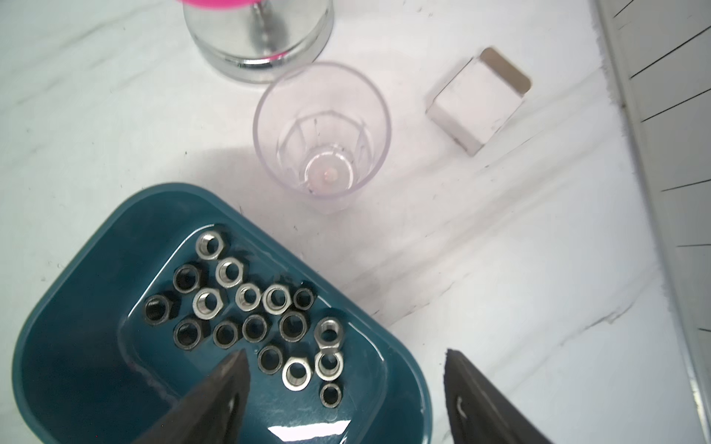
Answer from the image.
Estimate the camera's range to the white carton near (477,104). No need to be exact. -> ~9 inches
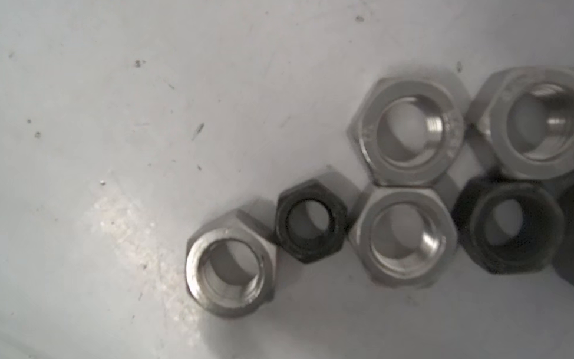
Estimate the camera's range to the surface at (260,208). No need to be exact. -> ~4 inches
